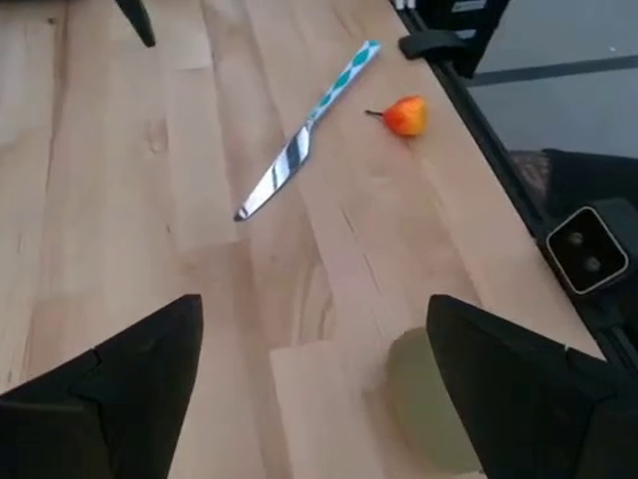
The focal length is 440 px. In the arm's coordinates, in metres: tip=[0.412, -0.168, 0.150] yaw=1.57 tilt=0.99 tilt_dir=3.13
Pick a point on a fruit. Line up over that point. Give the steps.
Fruit: pixel (404, 117)
Going straight down, the gripper lands at: (295, 446)
Gap right in the image ≈ 0.089 m
Gap up in the image ≈ 0.227 m
Image right, in the arm's axes = (cos(yaw), sin(yaw)) = (cos(1.57), sin(1.57)) = (0.001, 1.000)
Image up, in the arm's axes = (-sin(yaw), cos(yaw)) = (-1.000, 0.001)
Move = gap right × image right + gap up × image up = 0.089 × (0.001, 1.000) + 0.227 × (-1.000, 0.001) = (-0.227, 0.089) m
New position = tip + move = (0.412, -0.168) + (-0.227, 0.089) = (0.185, -0.079) m
Length of the move = √((-0.227)² + 0.089²) = 0.244 m
Lined up before the move (within 0.02 m)? 0.244 ≥ 0.02, so no
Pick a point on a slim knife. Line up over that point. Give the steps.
Slim knife: pixel (294, 155)
Going straight down, the gripper lands at: (295, 446)
Gap right in the image ≈ 0.004 m
Gap up in the image ≈ 0.205 m
Image right, in the arm's axes = (cos(yaw), sin(yaw)) = (cos(1.57), sin(1.57)) = (0.001, 1.000)
Image up, in the arm's axes = (-sin(yaw), cos(yaw)) = (-1.000, 0.001)
Move = gap right × image right + gap up × image up = 0.004 × (0.001, 1.000) + 0.205 × (-1.000, 0.001) = (-0.205, 0.004) m
New position = tip + move = (0.412, -0.168) + (-0.205, 0.004) = (0.207, -0.164) m
Length of the move = √((-0.205)² + 0.004²) = 0.205 m
Lined up before the move (within 0.02 m)? 0.205 ≥ 0.02, so no
